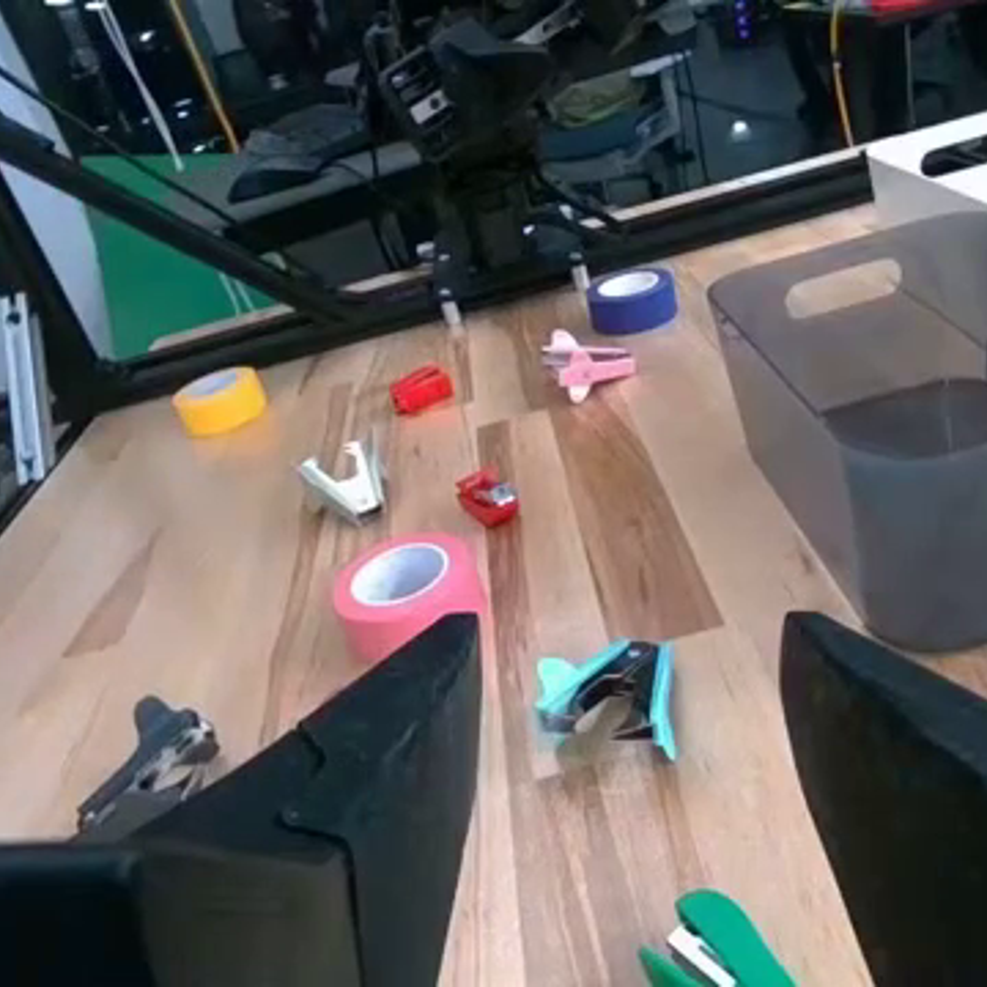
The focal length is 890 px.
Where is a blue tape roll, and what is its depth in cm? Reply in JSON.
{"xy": [631, 300], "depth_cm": 59.5}
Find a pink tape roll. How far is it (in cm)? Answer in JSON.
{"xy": [412, 585], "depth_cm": 38.4}
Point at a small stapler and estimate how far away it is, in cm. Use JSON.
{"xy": [626, 673], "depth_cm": 30.6}
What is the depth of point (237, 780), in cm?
6.6
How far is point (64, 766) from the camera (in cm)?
35.7
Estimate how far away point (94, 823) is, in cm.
30.5
